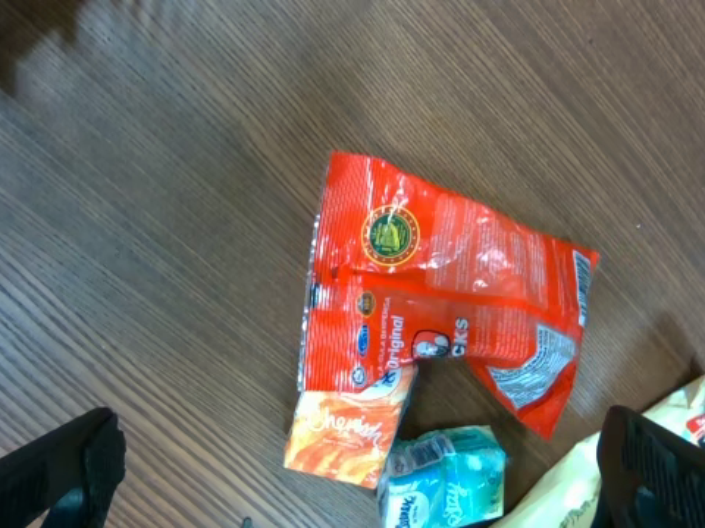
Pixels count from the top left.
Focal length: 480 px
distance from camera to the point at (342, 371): 8.7 inches
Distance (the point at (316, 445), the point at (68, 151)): 7.5 inches
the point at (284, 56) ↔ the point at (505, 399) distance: 8.0 inches
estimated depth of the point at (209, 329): 10.1 inches
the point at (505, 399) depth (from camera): 9.2 inches
